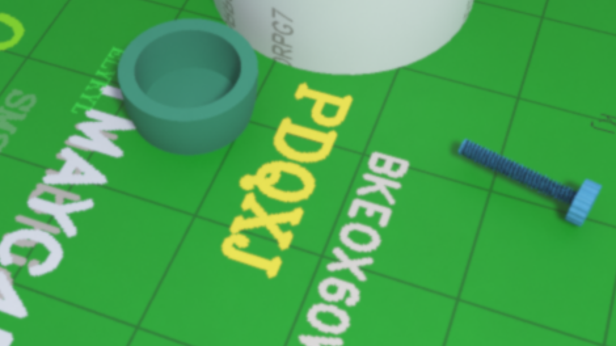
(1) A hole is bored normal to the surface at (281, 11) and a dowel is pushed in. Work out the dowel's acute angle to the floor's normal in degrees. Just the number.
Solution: 88
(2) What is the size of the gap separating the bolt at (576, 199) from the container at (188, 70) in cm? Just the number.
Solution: 5.8
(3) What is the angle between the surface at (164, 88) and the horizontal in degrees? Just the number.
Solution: 0
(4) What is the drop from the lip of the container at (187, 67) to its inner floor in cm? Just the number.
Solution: 1.5
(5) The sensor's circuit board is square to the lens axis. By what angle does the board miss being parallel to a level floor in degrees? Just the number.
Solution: 37
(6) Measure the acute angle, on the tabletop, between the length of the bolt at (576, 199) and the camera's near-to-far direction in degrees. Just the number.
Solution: 61
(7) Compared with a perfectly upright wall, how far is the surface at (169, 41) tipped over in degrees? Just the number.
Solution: 2
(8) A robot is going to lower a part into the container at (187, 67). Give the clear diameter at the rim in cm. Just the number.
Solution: 3.0
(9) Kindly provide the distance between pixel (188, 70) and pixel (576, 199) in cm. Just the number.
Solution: 11.7
